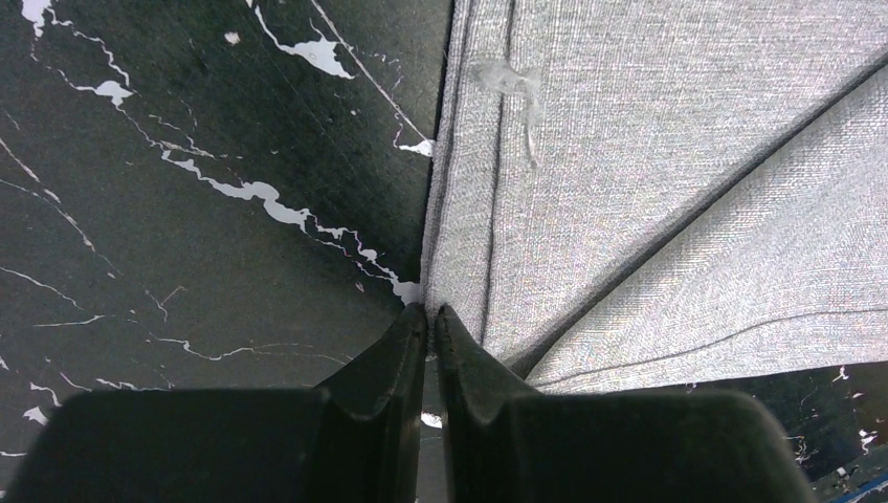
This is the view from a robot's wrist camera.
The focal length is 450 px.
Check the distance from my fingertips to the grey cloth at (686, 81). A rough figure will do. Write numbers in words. Four inches.
